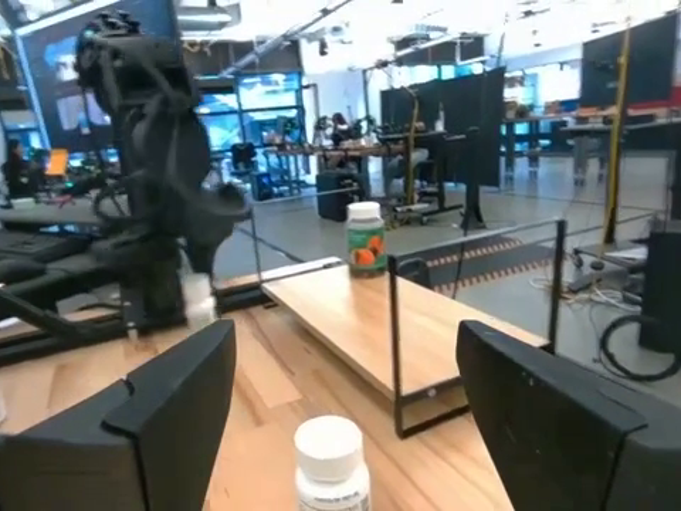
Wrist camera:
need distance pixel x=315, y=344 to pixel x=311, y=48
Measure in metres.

approximately 4.94 meters

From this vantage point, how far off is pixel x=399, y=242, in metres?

approximately 3.92 meters

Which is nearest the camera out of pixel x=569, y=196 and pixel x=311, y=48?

pixel x=569, y=196

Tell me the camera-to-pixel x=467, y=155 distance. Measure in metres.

approximately 4.12 meters

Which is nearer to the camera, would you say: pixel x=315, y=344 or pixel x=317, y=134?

pixel x=315, y=344

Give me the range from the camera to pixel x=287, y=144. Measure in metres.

approximately 5.04 meters

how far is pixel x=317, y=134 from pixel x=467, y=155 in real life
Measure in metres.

approximately 1.69 meters

